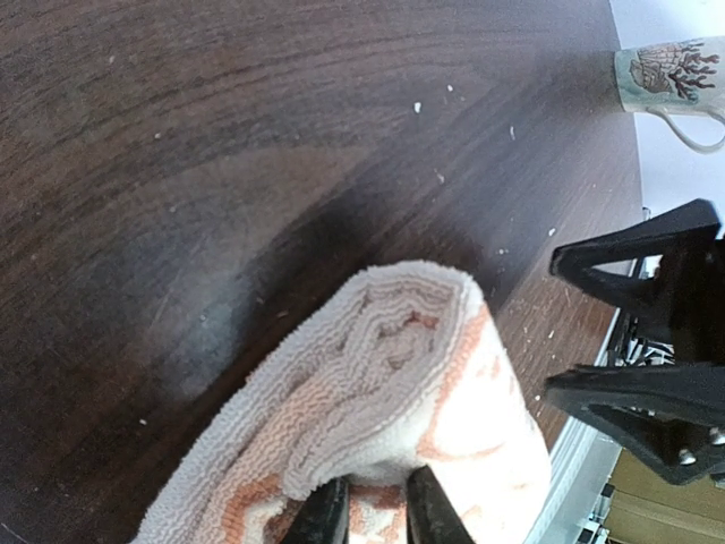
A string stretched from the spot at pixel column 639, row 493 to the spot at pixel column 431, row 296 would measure 2.94 meters.
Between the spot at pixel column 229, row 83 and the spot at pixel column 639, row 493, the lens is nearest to the spot at pixel column 229, row 83.
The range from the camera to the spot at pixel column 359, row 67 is 0.10 meters.
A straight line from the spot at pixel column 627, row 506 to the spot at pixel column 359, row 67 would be 3.01 meters long.
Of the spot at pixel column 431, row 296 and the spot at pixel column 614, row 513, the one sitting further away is the spot at pixel column 614, row 513.
